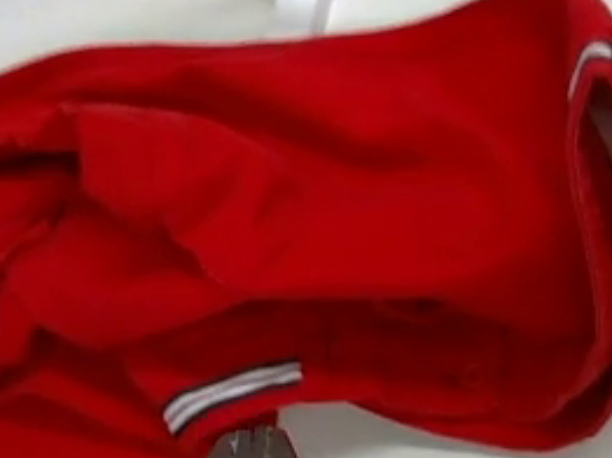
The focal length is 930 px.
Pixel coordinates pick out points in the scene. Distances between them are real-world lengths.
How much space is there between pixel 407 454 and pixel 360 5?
301 millimetres

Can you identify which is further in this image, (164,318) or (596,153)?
(164,318)

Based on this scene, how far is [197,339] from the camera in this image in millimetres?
447

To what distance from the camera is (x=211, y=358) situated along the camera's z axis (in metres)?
0.442

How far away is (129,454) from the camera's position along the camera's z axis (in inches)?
19.49

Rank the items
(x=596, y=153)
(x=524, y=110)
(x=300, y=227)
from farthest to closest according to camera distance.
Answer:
(x=524, y=110) → (x=300, y=227) → (x=596, y=153)

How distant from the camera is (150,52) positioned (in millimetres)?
621

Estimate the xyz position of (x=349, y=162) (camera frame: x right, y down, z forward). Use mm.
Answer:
(23, -34, 499)

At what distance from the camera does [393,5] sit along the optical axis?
1.960 feet

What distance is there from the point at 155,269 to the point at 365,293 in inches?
4.32

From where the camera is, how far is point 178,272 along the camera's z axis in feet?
1.382

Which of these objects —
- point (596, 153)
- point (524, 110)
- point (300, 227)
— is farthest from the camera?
point (524, 110)

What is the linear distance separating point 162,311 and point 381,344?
10.4cm

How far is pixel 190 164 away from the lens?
0.406 metres

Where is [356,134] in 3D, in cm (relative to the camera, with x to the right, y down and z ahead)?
(2.6, -4.8, 49.0)

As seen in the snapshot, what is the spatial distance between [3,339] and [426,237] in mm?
246

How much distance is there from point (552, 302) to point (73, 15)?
47.1 cm

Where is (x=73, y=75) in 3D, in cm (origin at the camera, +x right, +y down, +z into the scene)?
(-16.1, -10.5, 65.1)

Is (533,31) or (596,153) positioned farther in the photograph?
(533,31)

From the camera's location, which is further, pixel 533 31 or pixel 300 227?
pixel 533 31

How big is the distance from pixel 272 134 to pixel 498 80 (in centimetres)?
13.4

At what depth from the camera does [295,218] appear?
40.3 cm

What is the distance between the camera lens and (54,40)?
28.04 inches
